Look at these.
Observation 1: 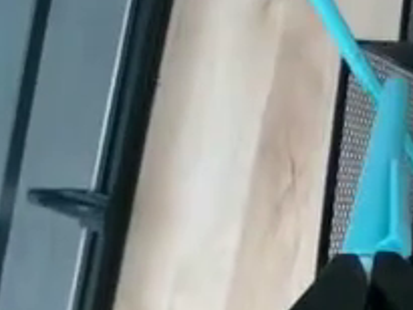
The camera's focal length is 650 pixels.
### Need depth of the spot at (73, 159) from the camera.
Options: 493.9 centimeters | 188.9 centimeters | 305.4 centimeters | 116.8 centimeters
188.9 centimeters

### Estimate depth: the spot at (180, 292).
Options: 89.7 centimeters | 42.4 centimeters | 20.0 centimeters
42.4 centimeters

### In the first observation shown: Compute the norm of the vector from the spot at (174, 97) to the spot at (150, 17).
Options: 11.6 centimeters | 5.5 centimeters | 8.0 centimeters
5.5 centimeters

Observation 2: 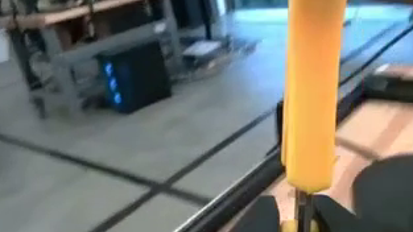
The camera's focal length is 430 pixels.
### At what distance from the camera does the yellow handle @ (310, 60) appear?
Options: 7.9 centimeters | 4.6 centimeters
7.9 centimeters

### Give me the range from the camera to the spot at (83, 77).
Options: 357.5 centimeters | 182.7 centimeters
357.5 centimeters

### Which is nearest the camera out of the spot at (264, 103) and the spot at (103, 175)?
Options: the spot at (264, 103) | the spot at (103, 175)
the spot at (103, 175)

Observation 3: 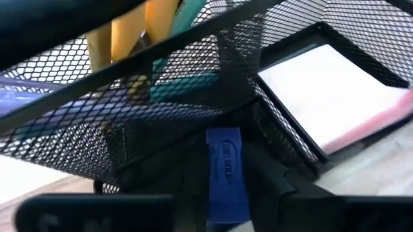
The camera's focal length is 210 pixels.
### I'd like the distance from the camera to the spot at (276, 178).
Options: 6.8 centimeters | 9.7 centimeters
6.8 centimeters

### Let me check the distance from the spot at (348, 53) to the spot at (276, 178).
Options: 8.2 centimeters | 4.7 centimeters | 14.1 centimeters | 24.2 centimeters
14.1 centimeters

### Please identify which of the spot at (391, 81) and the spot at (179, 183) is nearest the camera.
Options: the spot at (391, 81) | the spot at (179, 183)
the spot at (179, 183)

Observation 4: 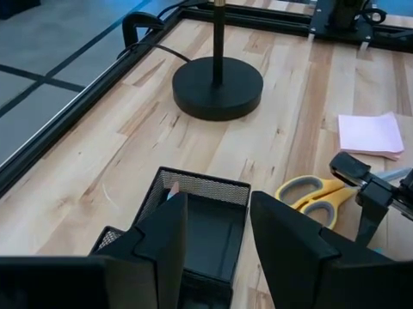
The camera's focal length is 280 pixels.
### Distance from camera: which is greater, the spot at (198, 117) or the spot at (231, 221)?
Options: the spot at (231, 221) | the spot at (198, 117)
the spot at (198, 117)

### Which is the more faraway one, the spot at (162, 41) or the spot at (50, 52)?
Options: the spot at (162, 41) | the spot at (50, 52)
the spot at (50, 52)

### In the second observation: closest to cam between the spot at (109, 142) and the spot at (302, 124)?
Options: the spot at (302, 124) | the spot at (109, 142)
the spot at (302, 124)

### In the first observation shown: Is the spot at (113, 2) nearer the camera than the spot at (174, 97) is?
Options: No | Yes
No

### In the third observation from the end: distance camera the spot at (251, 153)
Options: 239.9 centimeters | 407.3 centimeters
239.9 centimeters

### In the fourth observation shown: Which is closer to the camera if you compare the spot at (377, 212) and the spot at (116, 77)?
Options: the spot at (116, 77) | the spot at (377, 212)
the spot at (377, 212)

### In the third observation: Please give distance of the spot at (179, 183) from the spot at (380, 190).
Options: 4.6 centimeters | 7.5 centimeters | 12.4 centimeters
12.4 centimeters

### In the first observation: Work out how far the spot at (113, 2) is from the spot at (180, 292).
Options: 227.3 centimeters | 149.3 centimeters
149.3 centimeters

